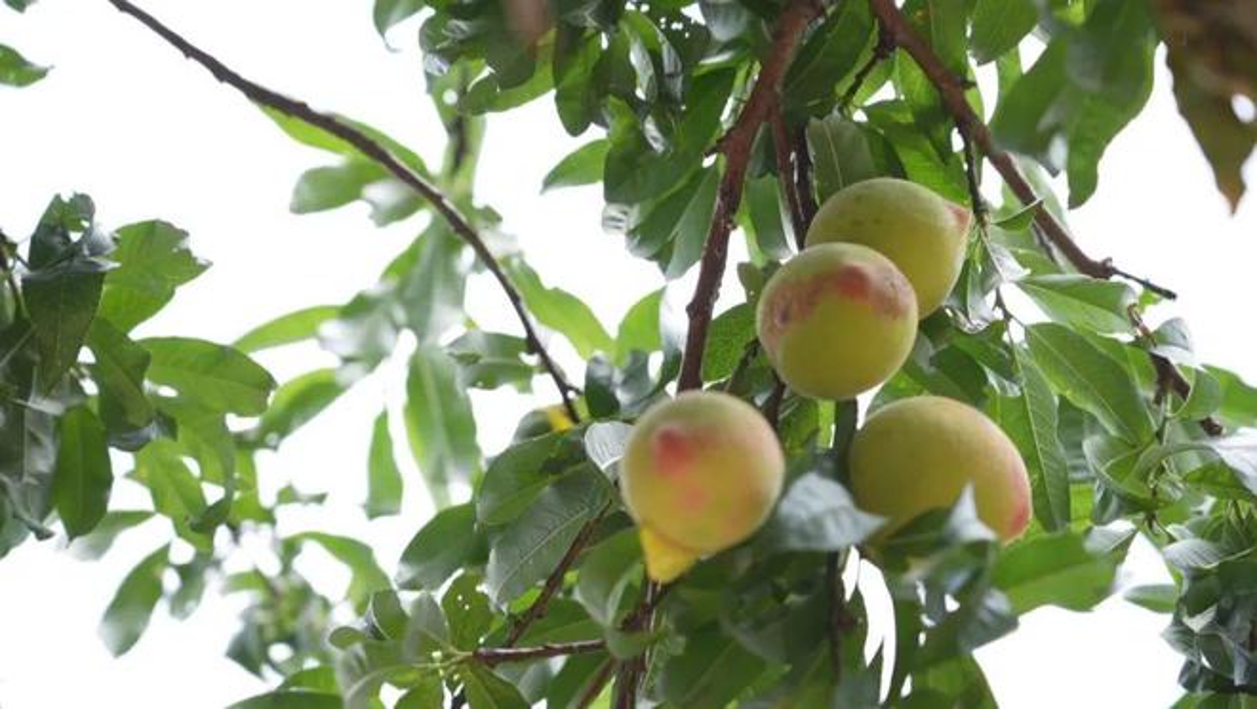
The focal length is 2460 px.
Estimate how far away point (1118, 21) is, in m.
0.765
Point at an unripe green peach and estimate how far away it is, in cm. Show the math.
Position in the image: (699, 479)
Edge pixels: (650, 576), (738, 399)
Apparent size = √((738 − 650)² + (576 − 399)²) = 198 px
Real size ≈ 6.0 cm
Depth = focal length × real size ÷ apparent size = 2460 × 6.0 ÷ 198 = 74.5 cm
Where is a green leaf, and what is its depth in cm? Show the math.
Position in the image: (1038, 443)
Edge pixels: (1017, 351), (1057, 528)
Apparent size = √((1057 − 1017)² + (528 − 351)²) = 181 px
Real size ≈ 7.3 cm
Depth = focal length × real size ÷ apparent size = 2460 × 7.3 ÷ 181 = 99.2 cm
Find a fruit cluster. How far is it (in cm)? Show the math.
Position in the image: (831, 357)
Edge pixels: (648, 570), (968, 231)
Apparent size = √((968 − 648)² + (570 − 231)²) = 466 px
Real size ≈ 15.2 cm
Depth = focal length × real size ÷ apparent size = 2460 × 15.2 ÷ 466 = 80.2 cm
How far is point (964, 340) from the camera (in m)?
0.961
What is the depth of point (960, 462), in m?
0.799
